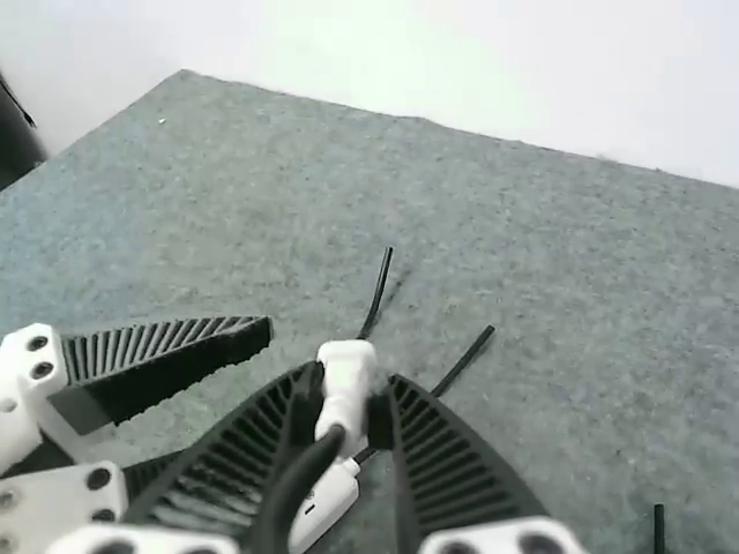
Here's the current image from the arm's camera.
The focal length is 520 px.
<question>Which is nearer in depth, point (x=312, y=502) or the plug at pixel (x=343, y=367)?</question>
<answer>the plug at pixel (x=343, y=367)</answer>
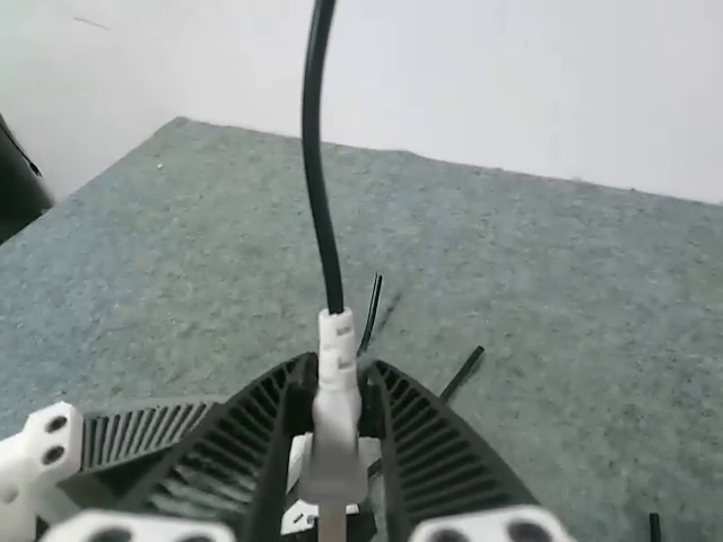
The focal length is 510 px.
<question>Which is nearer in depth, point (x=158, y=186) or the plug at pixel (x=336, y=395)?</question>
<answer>the plug at pixel (x=336, y=395)</answer>
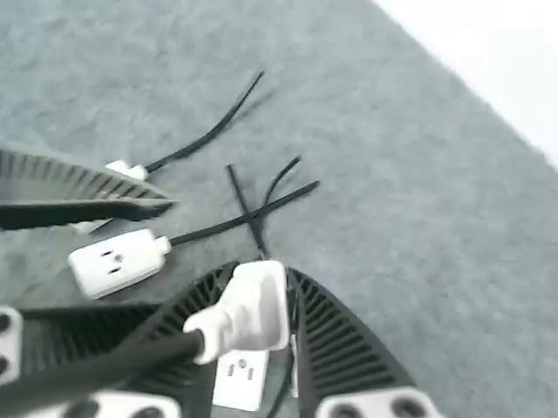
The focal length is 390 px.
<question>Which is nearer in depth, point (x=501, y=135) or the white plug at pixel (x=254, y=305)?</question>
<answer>the white plug at pixel (x=254, y=305)</answer>
